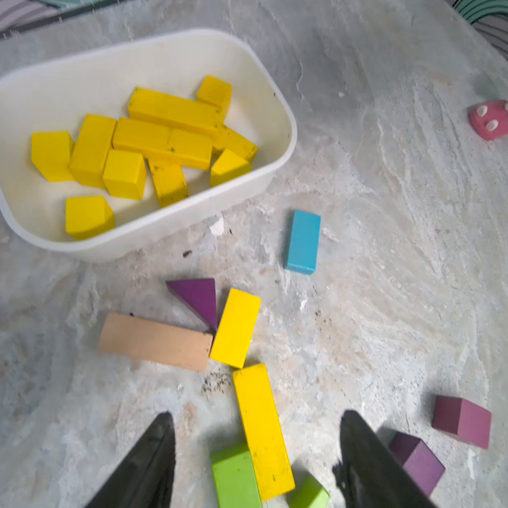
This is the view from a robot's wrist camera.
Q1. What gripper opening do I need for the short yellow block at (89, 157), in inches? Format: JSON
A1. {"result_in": 1.1}

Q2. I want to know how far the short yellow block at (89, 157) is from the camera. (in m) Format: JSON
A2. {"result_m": 0.259}

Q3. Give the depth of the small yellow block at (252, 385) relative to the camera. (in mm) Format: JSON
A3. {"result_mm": 238}

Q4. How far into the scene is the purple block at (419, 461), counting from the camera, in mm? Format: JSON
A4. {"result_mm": 229}

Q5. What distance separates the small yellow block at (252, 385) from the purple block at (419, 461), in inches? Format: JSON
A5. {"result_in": 5.7}

